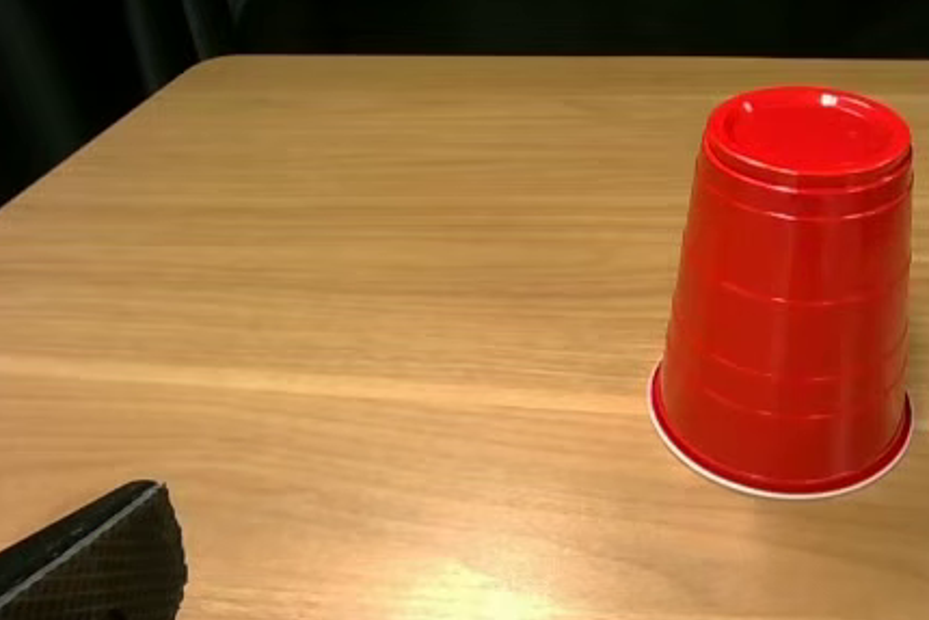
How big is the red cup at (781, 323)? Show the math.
Actual size: about 13.3 cm
Endpoints: (781, 89), (781, 495)
Apparent size = 495 - 89 = 406 px
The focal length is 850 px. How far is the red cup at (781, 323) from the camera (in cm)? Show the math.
Depth = focal length * actual size / apparent size = 850 * 13.3 / 406 = 27.8 cm
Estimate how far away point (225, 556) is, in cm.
27.1
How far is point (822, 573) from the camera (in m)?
0.26
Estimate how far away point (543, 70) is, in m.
0.60
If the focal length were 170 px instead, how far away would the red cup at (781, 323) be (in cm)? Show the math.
Depth = focal length * actual size / apparent size = 170 * 13.3 / 406 = 5.6 cm
